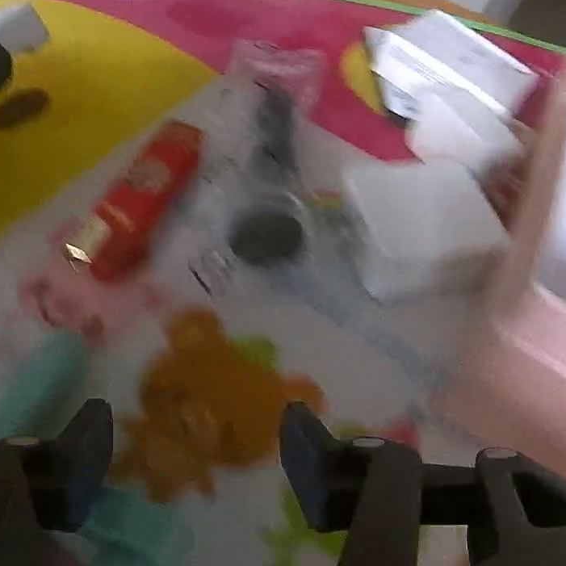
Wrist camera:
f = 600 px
In normalised coordinates running from -1 at the left edge to +1 at the right edge, is the red lighter's horizontal coordinate negative or positive? negative
Panning which way, right or left, would be a mistake if you want the red lighter centred in the shot? right
